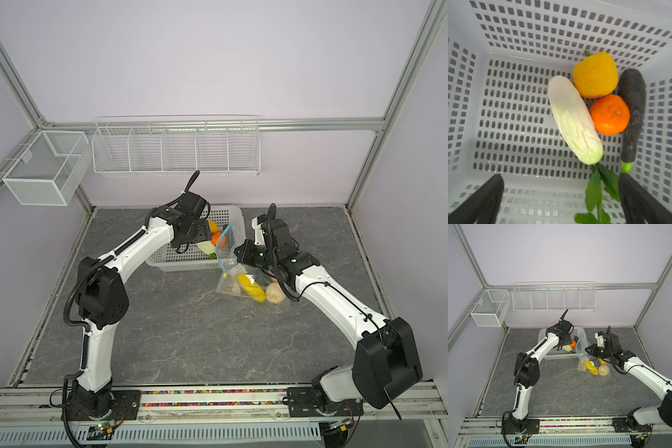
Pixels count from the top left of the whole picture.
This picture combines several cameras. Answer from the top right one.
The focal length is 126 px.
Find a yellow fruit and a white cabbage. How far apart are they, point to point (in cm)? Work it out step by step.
Yellow fruit: pixel (594, 74), depth ≈ 16.4 cm
White cabbage: pixel (574, 120), depth ≈ 17.4 cm
Difference across the image ≈ 6.1 cm
Depth difference = 17.4 - 16.4 = 1.0 cm
Straight-line distance = √(difference across the image² + depth difference²) = √(6.1² + 1.0²) = 6.2 cm
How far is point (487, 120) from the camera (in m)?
0.206
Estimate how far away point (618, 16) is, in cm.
14.3
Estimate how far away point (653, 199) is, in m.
0.069
